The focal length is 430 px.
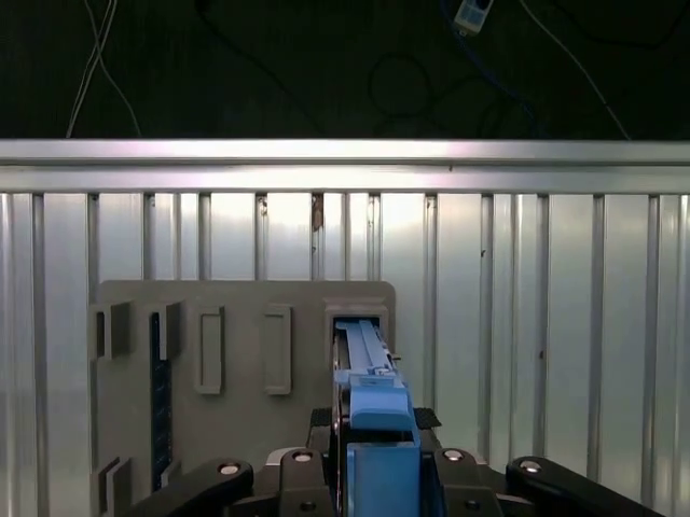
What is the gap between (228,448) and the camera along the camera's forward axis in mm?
296

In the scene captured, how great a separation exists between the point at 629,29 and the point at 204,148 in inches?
51.15

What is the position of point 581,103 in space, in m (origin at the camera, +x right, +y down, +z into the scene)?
(0.637, -0.425, 1.128)

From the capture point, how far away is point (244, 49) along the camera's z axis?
1.13 metres

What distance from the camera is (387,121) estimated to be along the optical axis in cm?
113.5

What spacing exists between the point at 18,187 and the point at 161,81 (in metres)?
0.97

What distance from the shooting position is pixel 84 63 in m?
1.13

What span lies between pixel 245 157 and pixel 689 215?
12.50 inches

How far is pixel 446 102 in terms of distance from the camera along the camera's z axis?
1.13m

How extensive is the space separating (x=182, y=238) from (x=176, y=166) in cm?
5.1

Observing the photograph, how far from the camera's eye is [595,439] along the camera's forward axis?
1.002 ft

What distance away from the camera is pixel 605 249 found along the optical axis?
0.988ft

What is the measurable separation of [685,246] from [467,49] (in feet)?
3.25

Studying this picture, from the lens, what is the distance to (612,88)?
3.696 feet

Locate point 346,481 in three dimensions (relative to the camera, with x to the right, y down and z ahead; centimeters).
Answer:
(0.1, 6.0, 11.7)

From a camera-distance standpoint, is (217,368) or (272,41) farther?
(272,41)

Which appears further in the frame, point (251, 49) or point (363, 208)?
point (251, 49)

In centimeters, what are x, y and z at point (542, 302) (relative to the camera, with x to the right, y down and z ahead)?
(14.4, 2.8, 30.5)

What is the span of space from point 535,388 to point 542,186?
0.14 meters

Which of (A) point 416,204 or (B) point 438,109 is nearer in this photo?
(A) point 416,204

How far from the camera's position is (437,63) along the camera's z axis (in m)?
1.12
